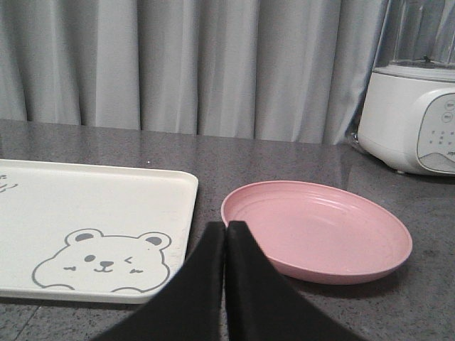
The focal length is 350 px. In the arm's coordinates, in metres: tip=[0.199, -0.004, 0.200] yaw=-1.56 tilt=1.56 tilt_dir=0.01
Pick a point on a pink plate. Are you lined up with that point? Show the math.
Pink plate: pixel (320, 228)
Spot straight below the gripper: below the image
Gap right in the image ≈ 0.122 m
Gap up in the image ≈ 0.246 m
Image right, in the arm's axes = (cos(yaw), sin(yaw)) = (cos(-1.56), sin(-1.56)) = (0.011, -1.000)
Image up, in the arm's axes = (-sin(yaw), cos(yaw)) = (1.000, 0.011)
Move = gap right × image right + gap up × image up = 0.122 × (0.011, -1.000) + 0.246 × (1.000, 0.011) = (0.247, -0.119) m
Target = tip + move = (0.199, -0.004) + (0.247, -0.119) = (0.446, -0.123) m
Distance to move = √(0.247² + (-0.119)²) = 0.274 m
Lined up (within 0.02 m)? 0.274 ≥ 0.02, so no
